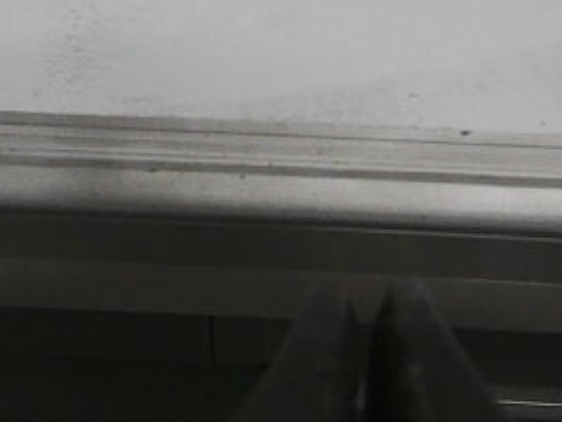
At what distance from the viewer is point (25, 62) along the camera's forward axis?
221 mm

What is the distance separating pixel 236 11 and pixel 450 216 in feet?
0.207

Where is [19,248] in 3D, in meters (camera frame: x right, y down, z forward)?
(-0.054, 0.007, 0.219)

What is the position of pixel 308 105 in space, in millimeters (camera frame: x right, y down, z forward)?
(6, -22, 215)

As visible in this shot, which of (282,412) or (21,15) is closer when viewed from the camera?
(282,412)

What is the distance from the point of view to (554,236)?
0.680 ft

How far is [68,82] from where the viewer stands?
221 mm

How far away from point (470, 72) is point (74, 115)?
0.085 m

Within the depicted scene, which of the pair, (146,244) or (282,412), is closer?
(282,412)

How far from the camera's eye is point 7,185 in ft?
0.717

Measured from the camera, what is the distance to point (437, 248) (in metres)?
0.211

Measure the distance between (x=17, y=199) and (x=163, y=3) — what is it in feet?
0.166

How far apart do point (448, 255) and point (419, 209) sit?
0.039 ft

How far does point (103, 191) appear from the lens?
0.702 feet

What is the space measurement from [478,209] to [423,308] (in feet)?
0.341

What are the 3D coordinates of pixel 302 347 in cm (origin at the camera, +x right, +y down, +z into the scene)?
(0.2, 1.2, 9.7)

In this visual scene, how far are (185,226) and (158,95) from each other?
1.18 inches

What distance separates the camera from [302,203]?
0.212 metres

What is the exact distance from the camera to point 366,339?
4.31 inches

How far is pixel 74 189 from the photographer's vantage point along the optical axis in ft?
0.708
